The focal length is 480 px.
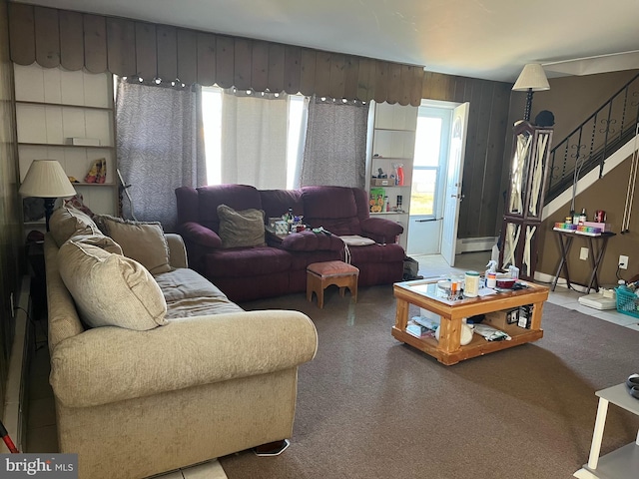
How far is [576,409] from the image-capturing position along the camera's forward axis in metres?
2.60

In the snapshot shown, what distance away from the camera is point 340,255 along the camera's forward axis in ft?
14.9

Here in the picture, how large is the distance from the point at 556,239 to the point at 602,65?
6.19 ft

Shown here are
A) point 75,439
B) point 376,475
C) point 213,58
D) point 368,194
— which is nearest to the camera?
point 75,439

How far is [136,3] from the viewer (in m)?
3.63

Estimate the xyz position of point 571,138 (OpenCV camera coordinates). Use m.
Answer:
(3.04, -1.22, 5.77)

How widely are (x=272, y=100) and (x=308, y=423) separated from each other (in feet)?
11.5

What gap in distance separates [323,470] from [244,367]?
600 millimetres

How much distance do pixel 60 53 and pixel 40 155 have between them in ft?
2.75

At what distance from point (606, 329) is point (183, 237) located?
3.63 metres

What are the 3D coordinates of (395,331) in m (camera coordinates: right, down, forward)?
(0.54, 0.65, 3.39)

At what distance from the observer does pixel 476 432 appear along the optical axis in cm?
234

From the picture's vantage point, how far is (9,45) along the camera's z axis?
11.9ft

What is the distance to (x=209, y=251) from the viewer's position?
4090 mm

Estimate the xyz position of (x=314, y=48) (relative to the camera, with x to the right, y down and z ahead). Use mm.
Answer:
(-57, -1981, 4961)

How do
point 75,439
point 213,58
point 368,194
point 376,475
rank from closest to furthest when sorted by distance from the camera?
point 75,439 → point 376,475 → point 213,58 → point 368,194

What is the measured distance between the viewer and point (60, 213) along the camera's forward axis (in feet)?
9.11

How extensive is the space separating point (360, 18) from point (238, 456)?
3.29m

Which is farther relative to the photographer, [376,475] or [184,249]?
[184,249]

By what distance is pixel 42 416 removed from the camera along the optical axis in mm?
2301

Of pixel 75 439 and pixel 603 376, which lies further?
pixel 603 376

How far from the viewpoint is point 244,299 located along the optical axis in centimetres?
412
